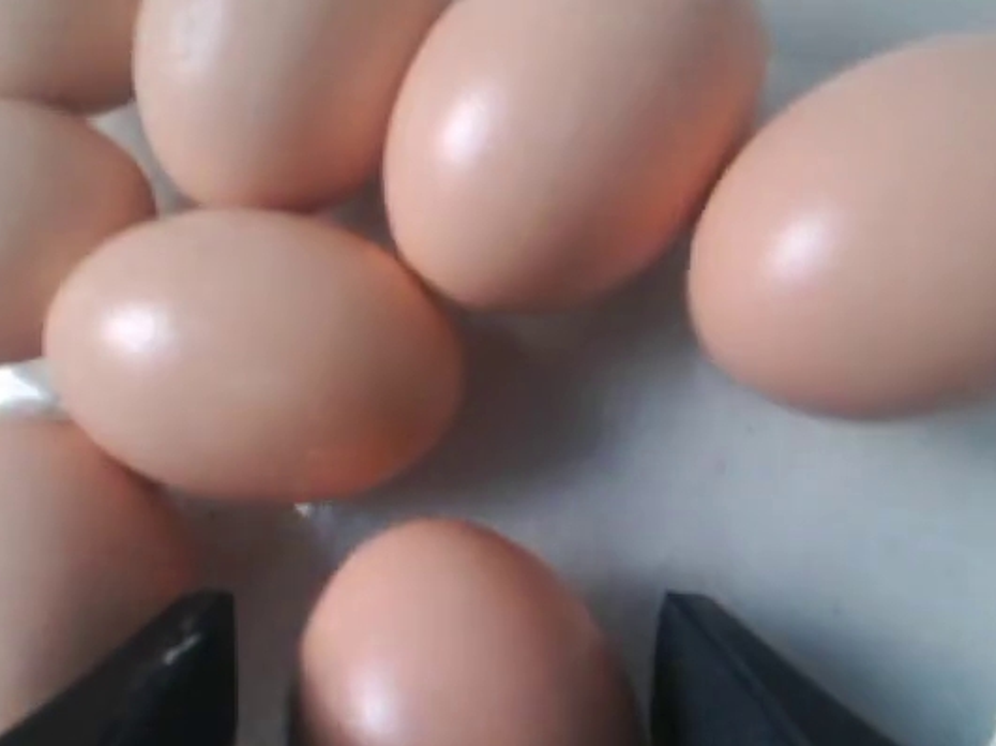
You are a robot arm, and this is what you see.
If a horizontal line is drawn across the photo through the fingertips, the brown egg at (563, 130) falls above it.
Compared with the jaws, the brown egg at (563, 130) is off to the right.
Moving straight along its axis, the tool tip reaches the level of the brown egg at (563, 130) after 0.5 in.
